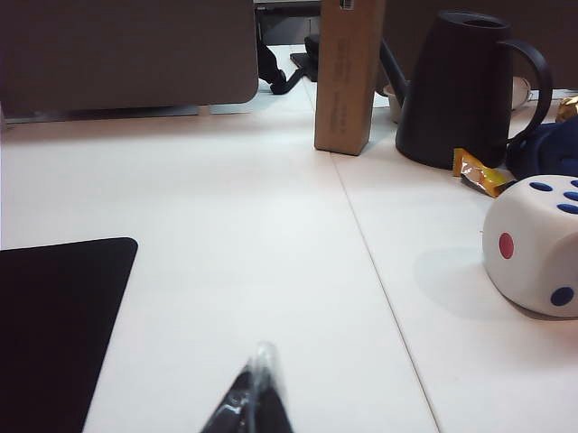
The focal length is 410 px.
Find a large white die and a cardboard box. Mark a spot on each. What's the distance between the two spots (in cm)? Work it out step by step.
Large white die: at (530, 225), depth ≈ 28.9 cm
Cardboard box: at (352, 23), depth ≈ 49.5 cm
Offset across the image ≈ 25.7 cm
Depth offset = 49.5 − 28.9 = 20.6 cm
Straight-line distance = √(offset across the image² + depth offset²) = √(25.7² + 20.6²) = 32.9 cm
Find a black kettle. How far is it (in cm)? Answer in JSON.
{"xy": [456, 99], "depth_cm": 50.0}
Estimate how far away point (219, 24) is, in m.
0.658
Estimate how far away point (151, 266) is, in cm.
36.5
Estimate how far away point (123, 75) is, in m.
0.685
